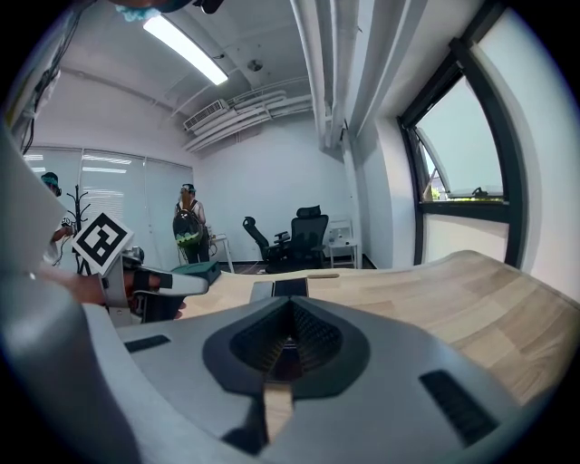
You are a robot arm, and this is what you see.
Q: Is the spot @ 282,288 at less than 0.14 m from the camera? Reply YES or NO.
A: NO
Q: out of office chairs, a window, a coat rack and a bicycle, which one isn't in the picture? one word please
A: bicycle
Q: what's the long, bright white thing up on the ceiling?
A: a strip light
Q: Give me the direct distance from pixel 213,226 to the spot @ 282,288. [m]
A: 2.9 m
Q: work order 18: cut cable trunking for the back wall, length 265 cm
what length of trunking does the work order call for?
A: 265 cm
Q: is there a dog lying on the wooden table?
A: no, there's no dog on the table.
Q: What depth does the camera see pixel 213,226 at? [m]
A: 2.7 m
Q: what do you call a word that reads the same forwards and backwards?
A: a palindrome
